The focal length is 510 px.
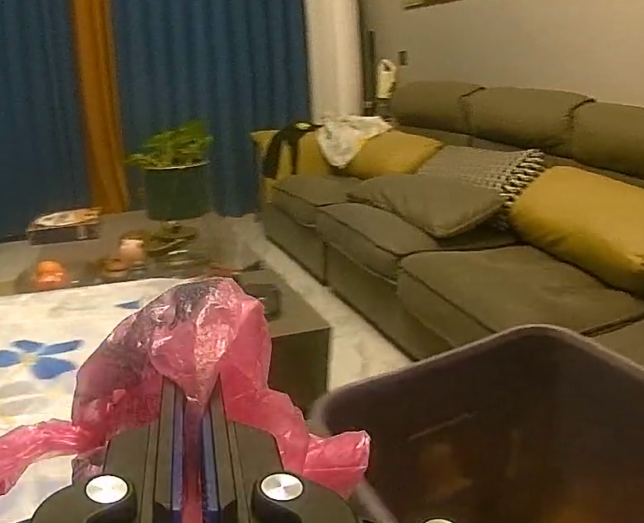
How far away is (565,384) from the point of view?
0.38m

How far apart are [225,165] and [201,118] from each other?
0.37m

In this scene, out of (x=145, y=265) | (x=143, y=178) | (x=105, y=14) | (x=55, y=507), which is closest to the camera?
(x=55, y=507)

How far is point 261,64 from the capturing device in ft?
10.86

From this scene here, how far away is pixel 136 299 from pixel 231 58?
118.26 inches

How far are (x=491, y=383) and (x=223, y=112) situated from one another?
10.557ft

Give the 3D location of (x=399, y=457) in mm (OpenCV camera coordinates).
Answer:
(66, 150, 376)

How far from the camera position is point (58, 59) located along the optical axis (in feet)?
9.01

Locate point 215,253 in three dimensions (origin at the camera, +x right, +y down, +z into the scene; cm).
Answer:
(-32.0, -2.4, 151.0)

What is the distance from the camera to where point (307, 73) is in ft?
11.33

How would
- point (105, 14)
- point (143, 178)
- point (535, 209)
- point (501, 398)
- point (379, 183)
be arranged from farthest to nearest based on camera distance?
point (105, 14) → point (379, 183) → point (535, 209) → point (143, 178) → point (501, 398)

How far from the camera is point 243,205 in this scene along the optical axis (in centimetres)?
355.8

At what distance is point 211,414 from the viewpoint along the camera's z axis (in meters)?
0.10

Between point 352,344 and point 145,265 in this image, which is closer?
point 145,265

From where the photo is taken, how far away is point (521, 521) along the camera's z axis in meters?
0.42

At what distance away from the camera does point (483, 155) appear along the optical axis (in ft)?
6.72

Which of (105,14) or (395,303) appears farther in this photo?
(105,14)

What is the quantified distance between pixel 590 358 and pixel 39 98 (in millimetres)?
3315

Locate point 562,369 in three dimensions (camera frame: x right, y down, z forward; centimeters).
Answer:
(20.6, 8.6, 38.5)

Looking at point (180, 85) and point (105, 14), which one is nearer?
point (105, 14)

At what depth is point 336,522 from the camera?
7.1 cm

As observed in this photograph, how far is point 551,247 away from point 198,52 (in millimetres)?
2562

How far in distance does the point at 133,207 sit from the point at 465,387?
10.390 feet
